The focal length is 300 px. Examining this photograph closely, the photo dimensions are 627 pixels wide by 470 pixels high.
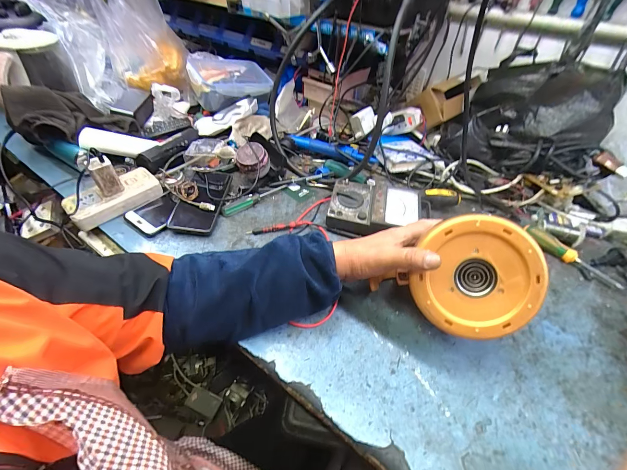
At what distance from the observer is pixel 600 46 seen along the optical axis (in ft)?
1.876

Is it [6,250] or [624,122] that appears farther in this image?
[624,122]

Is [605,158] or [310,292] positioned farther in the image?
[605,158]

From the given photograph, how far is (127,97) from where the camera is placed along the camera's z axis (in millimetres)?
705

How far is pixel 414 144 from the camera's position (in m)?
0.680

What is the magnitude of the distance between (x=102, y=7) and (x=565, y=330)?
102.4 centimetres

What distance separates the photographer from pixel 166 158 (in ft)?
1.971

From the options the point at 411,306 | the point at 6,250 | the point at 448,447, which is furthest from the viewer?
the point at 411,306

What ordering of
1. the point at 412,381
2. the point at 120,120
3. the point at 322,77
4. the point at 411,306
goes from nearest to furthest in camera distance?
the point at 412,381
the point at 411,306
the point at 120,120
the point at 322,77

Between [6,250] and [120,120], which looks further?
[120,120]

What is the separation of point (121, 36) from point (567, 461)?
1.021 m

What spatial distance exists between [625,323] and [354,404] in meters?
0.429

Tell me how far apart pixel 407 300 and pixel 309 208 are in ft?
0.822

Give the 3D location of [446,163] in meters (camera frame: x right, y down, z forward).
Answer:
(0.280, -0.150, 0.625)

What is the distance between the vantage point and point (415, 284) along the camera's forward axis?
34.8cm

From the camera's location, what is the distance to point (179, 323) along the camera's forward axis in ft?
1.118

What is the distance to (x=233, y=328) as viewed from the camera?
14.17 inches

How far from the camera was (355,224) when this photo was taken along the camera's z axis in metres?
0.516

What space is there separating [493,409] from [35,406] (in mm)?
427

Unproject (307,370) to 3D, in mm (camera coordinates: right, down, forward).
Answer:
(-8, 165, 363)

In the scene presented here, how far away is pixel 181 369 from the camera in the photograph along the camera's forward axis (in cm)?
103.6

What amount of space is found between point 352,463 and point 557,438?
2.353ft

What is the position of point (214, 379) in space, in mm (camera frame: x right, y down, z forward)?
(-355, 518, 1061)
